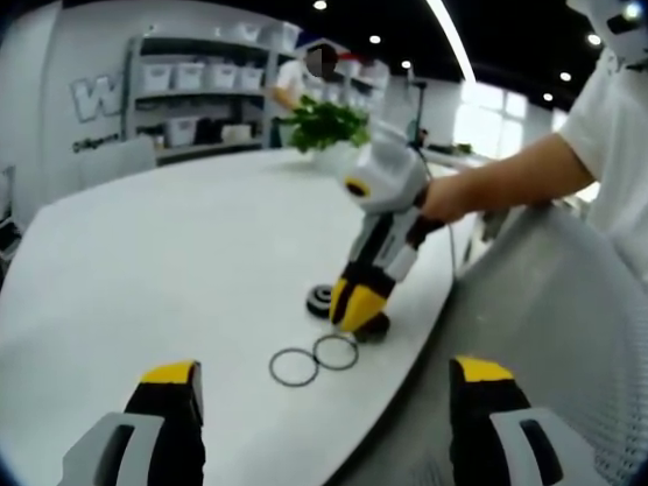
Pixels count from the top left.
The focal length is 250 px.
* **real distance pixel x=360, y=367 to pixel x=255, y=418:** 11.0 centimeters
* **pixel x=429, y=324/pixel x=247, y=65 farther from lens:** pixel x=247, y=65
* **pixel x=255, y=418 depth:** 15.8 centimeters
* **viewer distance to pixel x=245, y=216:** 50.2 centimeters
* **which nearer pixel x=360, y=367 vs pixel x=232, y=159:** pixel x=360, y=367
* **pixel x=407, y=244 distance to camera:** 21.6 centimeters
* **estimated 3D distance, pixel x=232, y=159 to pixel x=429, y=324:** 114.4 centimeters
* **pixel x=407, y=244 ↔ pixel x=245, y=216 distance:** 37.8 centimeters
